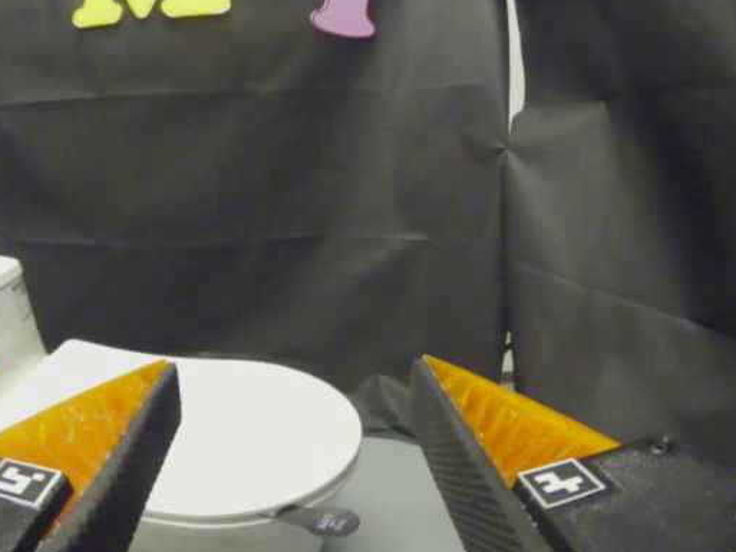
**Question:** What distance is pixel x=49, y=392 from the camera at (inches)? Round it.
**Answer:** roughly 19 inches

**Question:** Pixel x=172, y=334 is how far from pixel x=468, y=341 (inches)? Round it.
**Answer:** roughly 30 inches

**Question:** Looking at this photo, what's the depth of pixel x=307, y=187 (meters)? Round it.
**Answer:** roughly 1.08 meters

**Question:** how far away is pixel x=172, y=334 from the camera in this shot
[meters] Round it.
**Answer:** roughly 1.17 meters

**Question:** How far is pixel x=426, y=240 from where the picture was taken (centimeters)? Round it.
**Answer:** roughly 111 centimeters

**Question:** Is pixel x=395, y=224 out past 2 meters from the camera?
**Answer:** no

